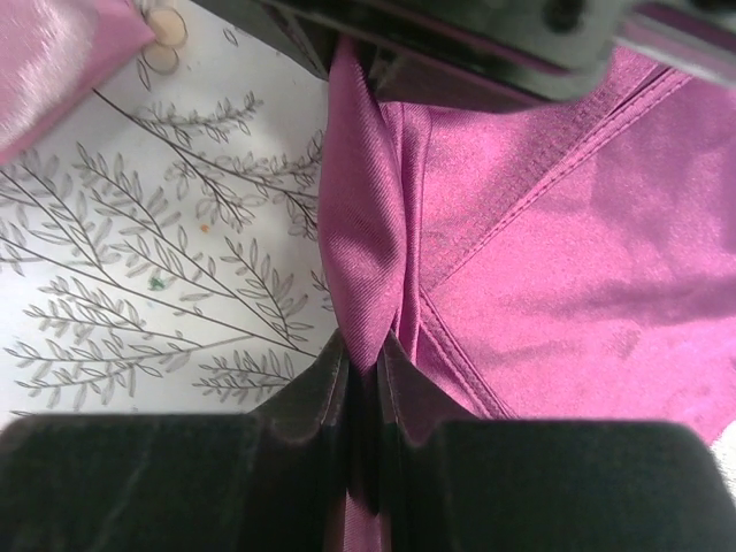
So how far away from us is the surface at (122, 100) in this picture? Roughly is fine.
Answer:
It's about 119 mm away.
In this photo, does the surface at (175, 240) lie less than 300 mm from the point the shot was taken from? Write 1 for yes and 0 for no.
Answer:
1
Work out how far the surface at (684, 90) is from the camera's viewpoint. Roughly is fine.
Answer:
Around 154 mm.
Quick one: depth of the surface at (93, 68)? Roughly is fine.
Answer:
It's roughly 105 mm from the lens.
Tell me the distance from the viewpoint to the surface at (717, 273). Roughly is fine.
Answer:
Roughly 177 mm from the viewpoint.
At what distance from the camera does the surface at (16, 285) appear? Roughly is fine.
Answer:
About 123 mm from the camera.
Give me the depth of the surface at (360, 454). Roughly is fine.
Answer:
It's about 105 mm away.
